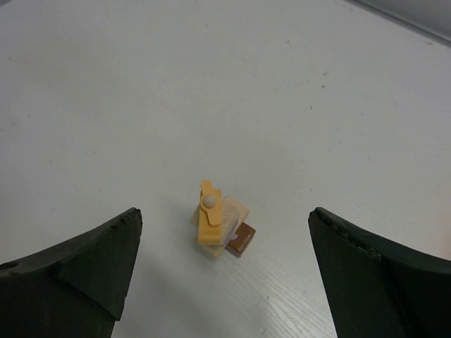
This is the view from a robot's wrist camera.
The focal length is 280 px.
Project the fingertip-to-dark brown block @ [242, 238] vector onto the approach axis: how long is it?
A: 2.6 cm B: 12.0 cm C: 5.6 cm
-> C
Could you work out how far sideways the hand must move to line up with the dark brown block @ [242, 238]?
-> Right 1.6 cm.
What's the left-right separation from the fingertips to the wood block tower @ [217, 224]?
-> Left 0.5 cm.
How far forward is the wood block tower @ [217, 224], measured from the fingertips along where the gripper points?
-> 1.4 cm.
